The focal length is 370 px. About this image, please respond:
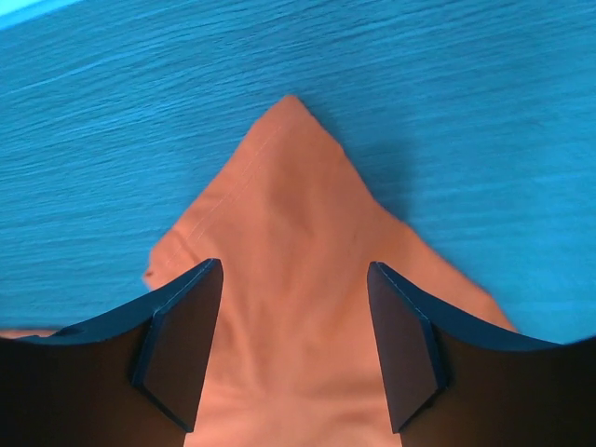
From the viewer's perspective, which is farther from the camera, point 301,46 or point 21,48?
point 21,48

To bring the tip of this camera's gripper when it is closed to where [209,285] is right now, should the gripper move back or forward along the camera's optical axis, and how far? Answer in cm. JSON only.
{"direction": "back", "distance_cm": 2.2}

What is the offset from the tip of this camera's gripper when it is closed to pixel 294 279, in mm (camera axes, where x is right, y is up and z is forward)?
(0, -14, 56)

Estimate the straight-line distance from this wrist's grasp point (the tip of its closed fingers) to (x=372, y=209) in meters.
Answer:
0.061

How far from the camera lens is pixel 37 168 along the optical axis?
10.06 inches

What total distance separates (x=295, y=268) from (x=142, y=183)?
11.3 cm

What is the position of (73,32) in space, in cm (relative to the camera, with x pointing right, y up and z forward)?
(-14.4, 12.2, 23.0)

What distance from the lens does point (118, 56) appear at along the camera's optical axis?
8.73 inches

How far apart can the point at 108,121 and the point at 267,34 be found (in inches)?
4.63

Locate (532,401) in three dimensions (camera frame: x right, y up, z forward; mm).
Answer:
(32, -25, 49)

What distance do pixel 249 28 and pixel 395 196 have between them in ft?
0.388

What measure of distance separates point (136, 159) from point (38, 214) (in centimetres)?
9.9

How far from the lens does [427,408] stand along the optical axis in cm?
7.9

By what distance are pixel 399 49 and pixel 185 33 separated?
4.71 inches

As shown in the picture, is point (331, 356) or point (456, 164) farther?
point (331, 356)

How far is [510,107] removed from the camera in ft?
0.532

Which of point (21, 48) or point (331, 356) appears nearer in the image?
point (331, 356)

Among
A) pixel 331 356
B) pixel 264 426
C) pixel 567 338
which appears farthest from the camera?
pixel 264 426

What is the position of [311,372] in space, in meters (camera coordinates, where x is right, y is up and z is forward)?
(0.007, -0.087, 0.210)

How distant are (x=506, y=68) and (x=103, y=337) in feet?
0.599

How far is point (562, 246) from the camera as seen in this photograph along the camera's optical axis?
16.4cm

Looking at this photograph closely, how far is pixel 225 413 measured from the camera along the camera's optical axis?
0.234 meters

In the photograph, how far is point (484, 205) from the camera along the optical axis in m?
0.171

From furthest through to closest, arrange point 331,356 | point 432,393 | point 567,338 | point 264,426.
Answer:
point 264,426, point 331,356, point 567,338, point 432,393

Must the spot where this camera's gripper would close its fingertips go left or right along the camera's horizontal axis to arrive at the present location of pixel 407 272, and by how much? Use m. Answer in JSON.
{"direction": "right", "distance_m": 0.058}

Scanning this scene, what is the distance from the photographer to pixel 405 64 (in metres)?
0.173

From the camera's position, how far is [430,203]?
0.585 feet
